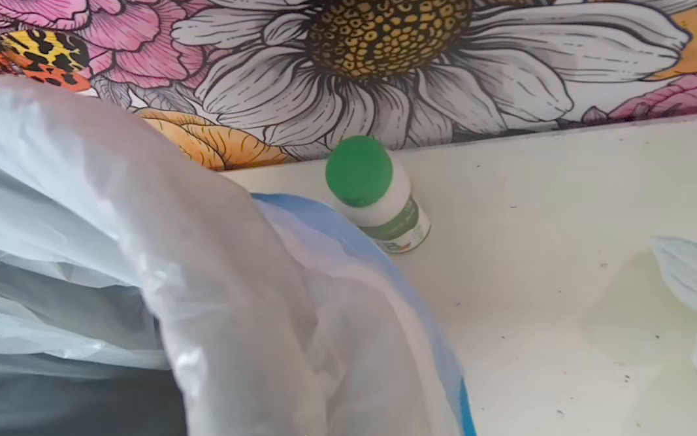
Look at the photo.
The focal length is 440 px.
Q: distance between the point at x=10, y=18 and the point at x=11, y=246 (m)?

The distance from the point at x=10, y=18 to the point at x=11, y=246 is 0.250 meters.

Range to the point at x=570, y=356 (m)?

The picture puts the point at x=570, y=356 at a depth of 0.298 meters.

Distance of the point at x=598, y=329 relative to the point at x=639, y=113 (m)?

A straight line from the point at x=639, y=113 to the point at x=598, y=329 would be 0.149 meters long.

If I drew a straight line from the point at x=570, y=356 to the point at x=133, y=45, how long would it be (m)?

The point at x=570, y=356 and the point at x=133, y=45 are 0.351 meters apart.

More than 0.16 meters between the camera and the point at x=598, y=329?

yes

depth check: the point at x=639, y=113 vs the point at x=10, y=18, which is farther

In this photo, of the point at x=639, y=113 and the point at x=10, y=18, the more distant one is the point at x=639, y=113.

